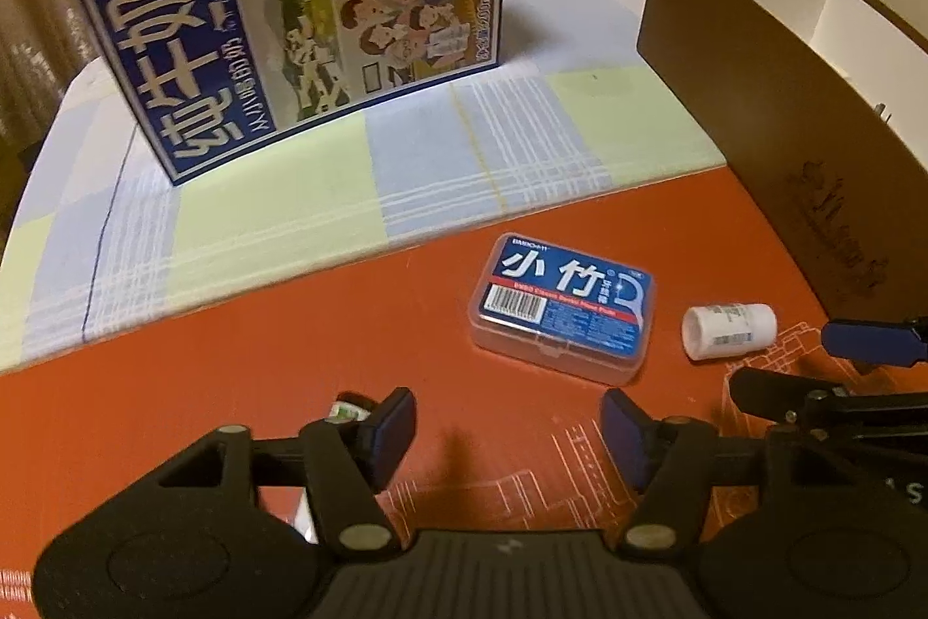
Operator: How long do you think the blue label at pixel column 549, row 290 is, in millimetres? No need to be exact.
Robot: 77 mm.
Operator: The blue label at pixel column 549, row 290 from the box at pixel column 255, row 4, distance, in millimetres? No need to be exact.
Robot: Straight line: 241 mm.
